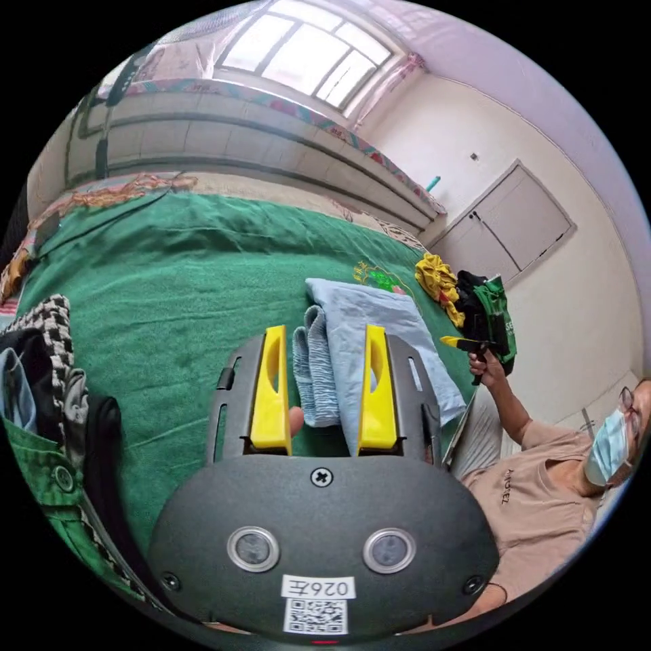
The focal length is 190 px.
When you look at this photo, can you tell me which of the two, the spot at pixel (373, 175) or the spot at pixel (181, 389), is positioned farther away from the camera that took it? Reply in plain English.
Comparing the spot at pixel (181, 389) and the spot at pixel (373, 175), the more distant object is the spot at pixel (373, 175).

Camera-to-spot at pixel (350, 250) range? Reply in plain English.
The spot at pixel (350, 250) has a depth from the camera of 74.1 cm.

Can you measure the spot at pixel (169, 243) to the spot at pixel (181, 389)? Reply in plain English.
The vector from the spot at pixel (169, 243) to the spot at pixel (181, 389) has a length of 35.9 cm.

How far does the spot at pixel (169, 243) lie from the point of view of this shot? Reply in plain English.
The spot at pixel (169, 243) sits 34.3 cm from the camera.

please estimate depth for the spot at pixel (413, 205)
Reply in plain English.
The spot at pixel (413, 205) sits 230.5 cm from the camera.

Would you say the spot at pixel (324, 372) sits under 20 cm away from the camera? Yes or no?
No.

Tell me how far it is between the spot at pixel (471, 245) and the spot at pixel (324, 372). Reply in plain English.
The actual distance between the spot at pixel (471, 245) and the spot at pixel (324, 372) is close to 369.9 cm.

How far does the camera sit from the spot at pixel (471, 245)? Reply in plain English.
The camera is separated from the spot at pixel (471, 245) by 255.2 cm.

